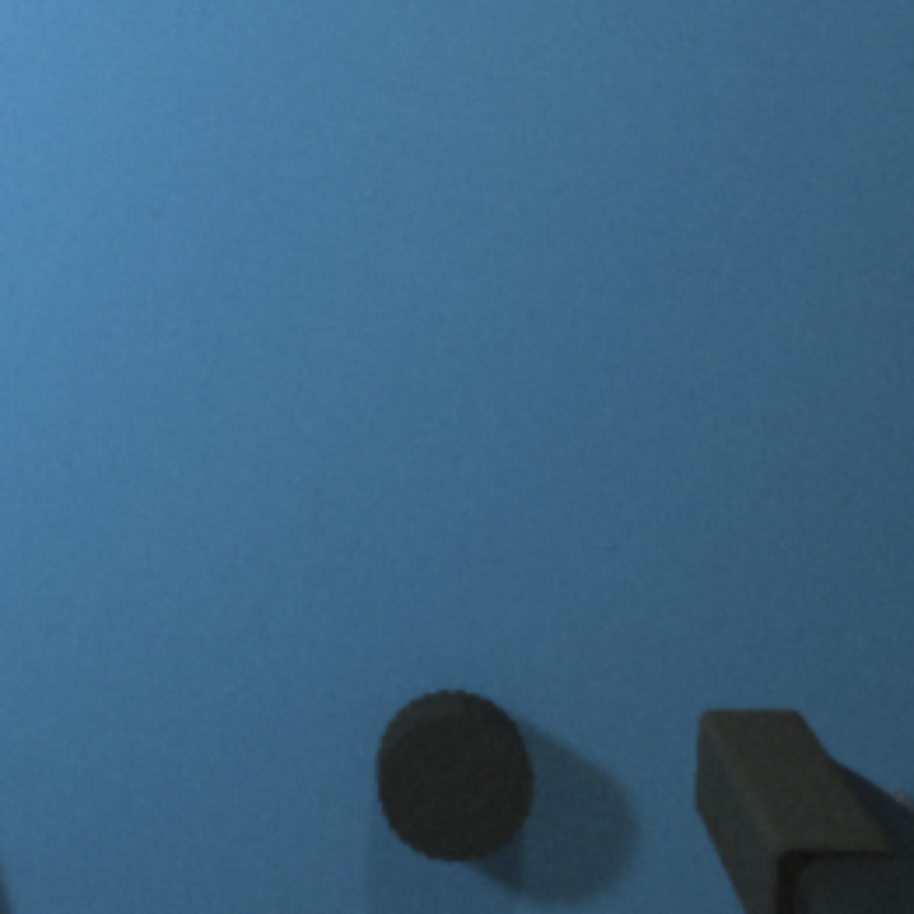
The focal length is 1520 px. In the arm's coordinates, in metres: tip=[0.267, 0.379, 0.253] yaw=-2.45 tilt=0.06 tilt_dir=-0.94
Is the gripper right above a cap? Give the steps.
Cap: pixel (453, 775)
Going straight down, the gripper lands at: (340, 383)
Offset right in the image ≈ 0.030 m
Offset up in the image ≈ -0.102 m
Image right, in the arm's axes = (cos(yaw), sin(yaw)) = (cos(-2.45), sin(-2.45)) = (-0.770, -0.638)
Image up, in the arm's axes = (-sin(yaw), cos(yaw)) = (0.638, -0.770)
Move = offset right · image right + offset up · image up = 0.030 · (-0.770, -0.638) + (-0.102) · (0.638, -0.770) = (-0.088, 0.059) m
Target = tip + move = (0.267, 0.379) + (-0.088, 0.059) = (0.179, 0.438) m
Distance to move = √((-0.088)² + 0.059²) = 0.106 m
Lined up (within 0.02 m)? 0.106 ≥ 0.02, so no
